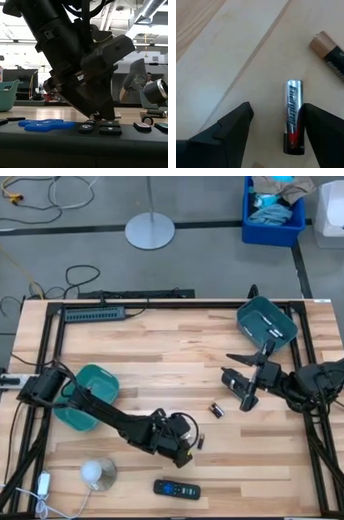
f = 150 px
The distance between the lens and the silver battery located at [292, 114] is 0.099 m.
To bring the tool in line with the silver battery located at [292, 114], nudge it right.
